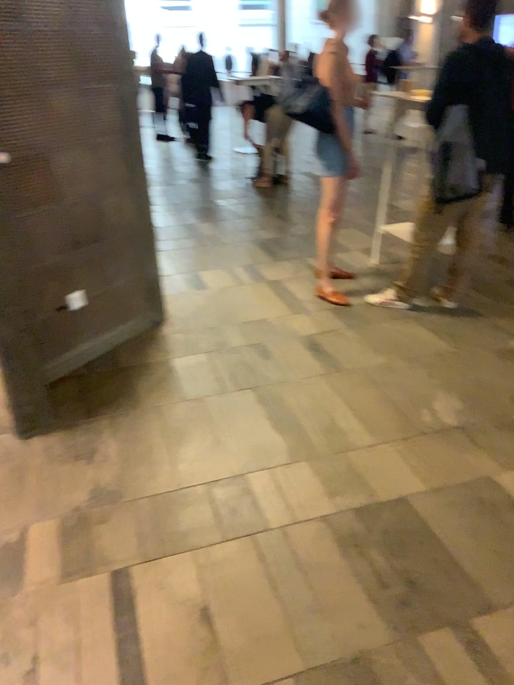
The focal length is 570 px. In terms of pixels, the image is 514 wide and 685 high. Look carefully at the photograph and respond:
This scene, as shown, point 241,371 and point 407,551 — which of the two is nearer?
point 407,551

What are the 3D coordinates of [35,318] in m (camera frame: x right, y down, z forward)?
(-0.96, -0.07, 2.48)

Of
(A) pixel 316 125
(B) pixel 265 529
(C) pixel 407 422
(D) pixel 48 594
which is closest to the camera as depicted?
(D) pixel 48 594

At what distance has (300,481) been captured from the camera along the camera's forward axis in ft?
7.07

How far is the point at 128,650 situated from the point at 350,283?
285cm

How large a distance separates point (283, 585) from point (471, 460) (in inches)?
37.3

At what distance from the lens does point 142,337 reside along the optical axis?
335 cm

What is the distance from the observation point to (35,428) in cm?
249

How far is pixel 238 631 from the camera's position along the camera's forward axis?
1.59 m

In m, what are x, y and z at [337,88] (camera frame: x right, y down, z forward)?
(0.48, -1.45, 3.36)

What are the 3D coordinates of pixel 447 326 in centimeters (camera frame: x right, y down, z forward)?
(112, -5, 334)

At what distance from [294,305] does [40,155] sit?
178 cm

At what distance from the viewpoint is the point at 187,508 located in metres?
2.04

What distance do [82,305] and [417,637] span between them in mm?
2179

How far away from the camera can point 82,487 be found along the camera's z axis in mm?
2166

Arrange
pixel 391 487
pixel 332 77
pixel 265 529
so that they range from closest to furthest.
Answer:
pixel 265 529 < pixel 391 487 < pixel 332 77

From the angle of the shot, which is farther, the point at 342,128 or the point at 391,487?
the point at 342,128

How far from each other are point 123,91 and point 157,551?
2.23 metres

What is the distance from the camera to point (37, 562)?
1842 mm

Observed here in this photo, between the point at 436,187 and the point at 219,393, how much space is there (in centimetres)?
162

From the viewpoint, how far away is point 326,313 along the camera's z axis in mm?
3566

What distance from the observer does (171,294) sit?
3.96 meters
